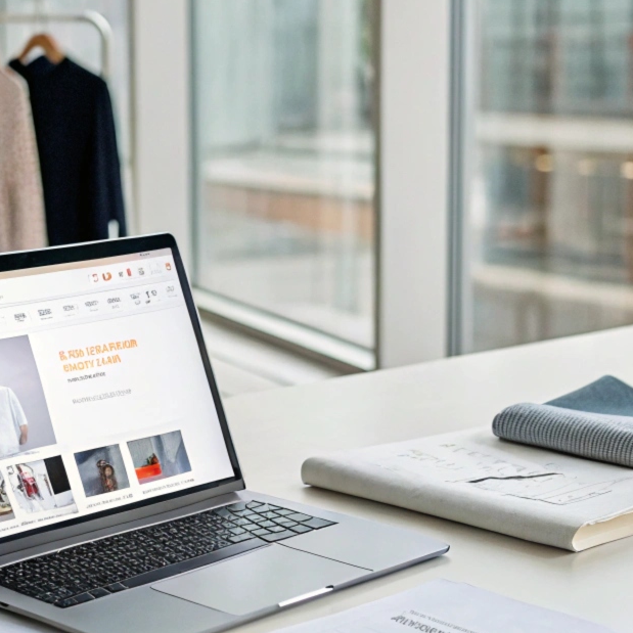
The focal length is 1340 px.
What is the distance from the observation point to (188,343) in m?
1.20

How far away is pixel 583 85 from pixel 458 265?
0.61 m

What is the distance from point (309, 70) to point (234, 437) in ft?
8.16

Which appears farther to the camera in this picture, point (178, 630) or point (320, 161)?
point (320, 161)

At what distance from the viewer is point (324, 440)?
1.41 m

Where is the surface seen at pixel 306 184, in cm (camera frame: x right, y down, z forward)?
(-3, -38, 386)

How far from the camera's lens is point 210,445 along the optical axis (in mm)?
1181

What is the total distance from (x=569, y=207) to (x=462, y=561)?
2.14 m

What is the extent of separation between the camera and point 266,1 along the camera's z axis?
3.93 metres

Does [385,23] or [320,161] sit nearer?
[385,23]

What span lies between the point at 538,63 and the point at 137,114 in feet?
4.42

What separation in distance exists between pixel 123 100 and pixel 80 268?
11.2 feet

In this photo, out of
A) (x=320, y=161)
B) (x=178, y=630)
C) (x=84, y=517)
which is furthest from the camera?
(x=320, y=161)

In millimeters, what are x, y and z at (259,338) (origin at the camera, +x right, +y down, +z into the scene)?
(-175, 69, 4083)

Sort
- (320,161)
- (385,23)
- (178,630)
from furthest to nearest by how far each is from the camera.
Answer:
(320,161), (385,23), (178,630)

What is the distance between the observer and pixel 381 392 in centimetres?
161

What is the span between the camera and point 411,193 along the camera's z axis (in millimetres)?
3261

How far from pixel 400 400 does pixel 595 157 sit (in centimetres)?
160

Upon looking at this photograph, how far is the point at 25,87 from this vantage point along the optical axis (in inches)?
120

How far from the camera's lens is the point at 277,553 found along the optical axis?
1.05 m

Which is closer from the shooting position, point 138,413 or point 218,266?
point 138,413

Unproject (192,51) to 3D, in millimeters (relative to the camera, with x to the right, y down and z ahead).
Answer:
(-399, -854, 4303)

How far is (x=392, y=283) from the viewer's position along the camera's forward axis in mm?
3274
